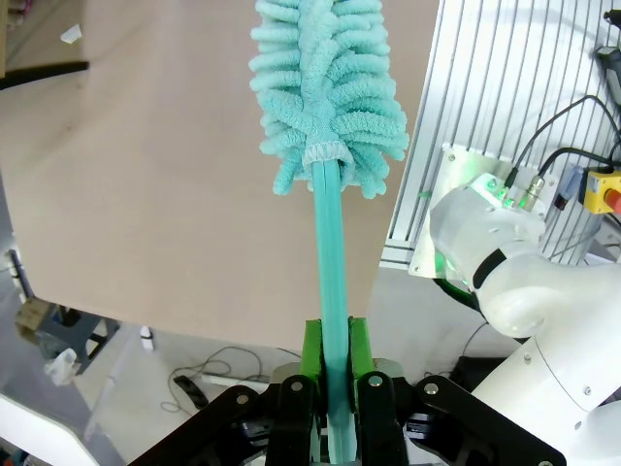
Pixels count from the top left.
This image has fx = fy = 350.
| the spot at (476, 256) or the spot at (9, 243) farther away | spot at (9, 243) |
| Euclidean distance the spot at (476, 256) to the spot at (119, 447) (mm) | 3442 |
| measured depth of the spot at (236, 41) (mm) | 324 |
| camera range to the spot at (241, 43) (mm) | 325 |
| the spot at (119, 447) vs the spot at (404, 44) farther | spot at (119, 447) |
